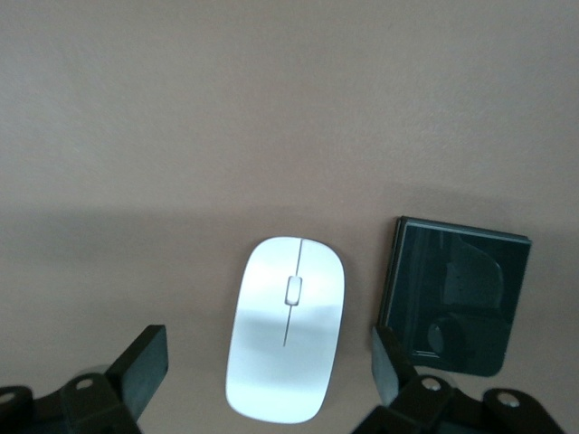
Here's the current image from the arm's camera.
How far into the scene is the white mouse, counting from the camera?
1. 14in
2. 7in
2
